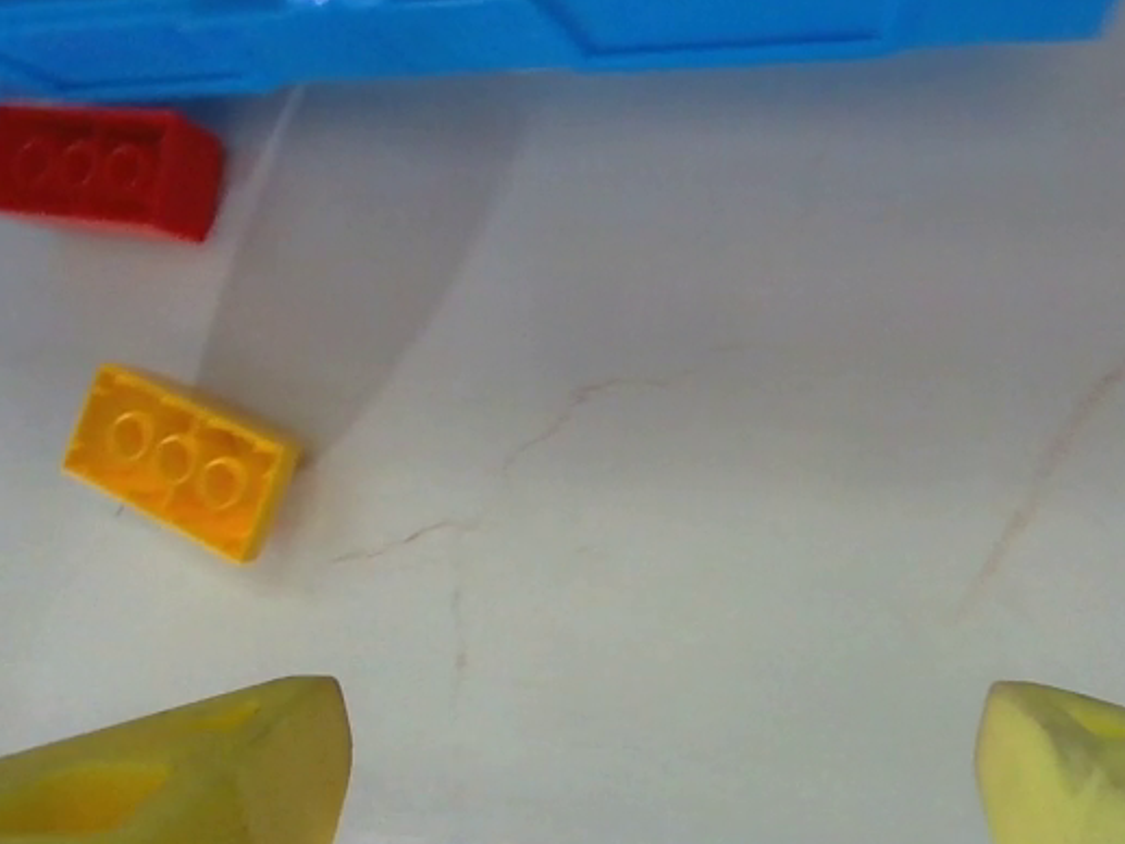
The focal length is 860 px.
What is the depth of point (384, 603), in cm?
22.6
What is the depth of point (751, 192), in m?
0.21
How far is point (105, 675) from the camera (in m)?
0.25
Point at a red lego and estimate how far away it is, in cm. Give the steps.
Position in the image: (138, 170)
Endpoints: (94, 228), (110, 109)
Size in the image = √((110 − 94)² + (228 − 109)²) = 120 px
Physical size ≈ 3.3 cm
Depth = focal length × physical size / size in the image = 860 × 3.3 / 120 = 23.6 cm
